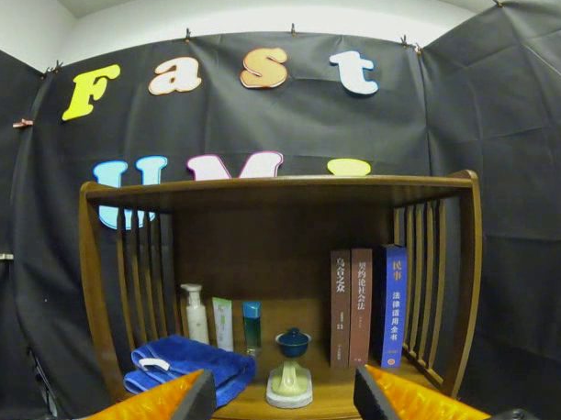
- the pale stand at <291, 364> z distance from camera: 0.429 meters
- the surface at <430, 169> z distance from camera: 1.195 meters
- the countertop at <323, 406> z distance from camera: 0.360 meters
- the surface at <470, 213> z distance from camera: 0.357 meters
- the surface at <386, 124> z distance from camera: 1.228 meters
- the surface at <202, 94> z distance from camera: 1.198 meters
